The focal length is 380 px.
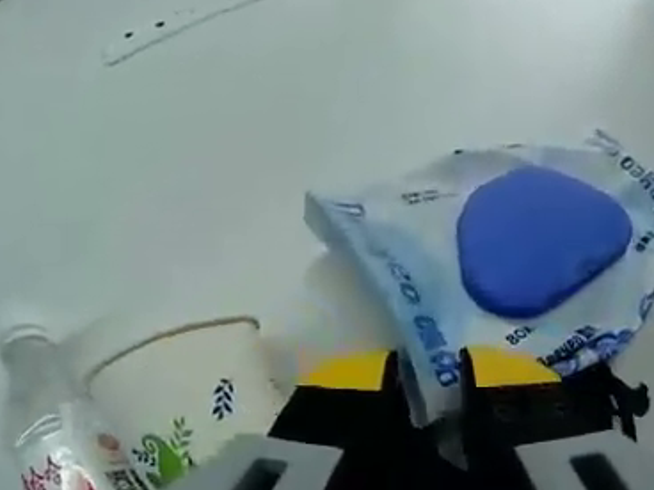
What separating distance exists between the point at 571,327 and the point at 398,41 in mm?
259

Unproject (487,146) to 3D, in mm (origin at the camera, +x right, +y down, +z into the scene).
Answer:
(103, -63, 219)

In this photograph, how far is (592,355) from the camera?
0.117m

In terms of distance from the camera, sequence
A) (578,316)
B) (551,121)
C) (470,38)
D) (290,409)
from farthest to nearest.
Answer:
(470,38), (551,121), (578,316), (290,409)

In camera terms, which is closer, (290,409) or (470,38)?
(290,409)

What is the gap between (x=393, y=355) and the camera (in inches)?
4.32

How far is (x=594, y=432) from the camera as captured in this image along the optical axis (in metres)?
0.056

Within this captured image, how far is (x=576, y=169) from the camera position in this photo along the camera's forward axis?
18.7 cm

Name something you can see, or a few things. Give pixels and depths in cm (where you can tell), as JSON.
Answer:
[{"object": "small clear bottle", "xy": [50, 480]}, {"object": "blue pack", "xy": [544, 242], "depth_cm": 14.9}, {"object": "paper cup", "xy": [189, 402], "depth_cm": 9.6}, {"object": "thin strip", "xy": [217, 13], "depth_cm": 30.2}]

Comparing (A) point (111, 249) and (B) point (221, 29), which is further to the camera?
(B) point (221, 29)

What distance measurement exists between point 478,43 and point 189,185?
271mm

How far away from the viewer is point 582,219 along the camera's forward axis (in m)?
0.157

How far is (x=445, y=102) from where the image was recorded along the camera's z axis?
239 mm

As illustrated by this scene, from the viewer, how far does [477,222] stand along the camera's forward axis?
15.8 cm

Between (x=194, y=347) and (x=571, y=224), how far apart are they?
171 mm

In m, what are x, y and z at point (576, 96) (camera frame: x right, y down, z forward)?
(0.210, -0.125, 0.250)

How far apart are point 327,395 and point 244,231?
4.57 inches

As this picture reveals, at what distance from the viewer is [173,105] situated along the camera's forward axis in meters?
0.238
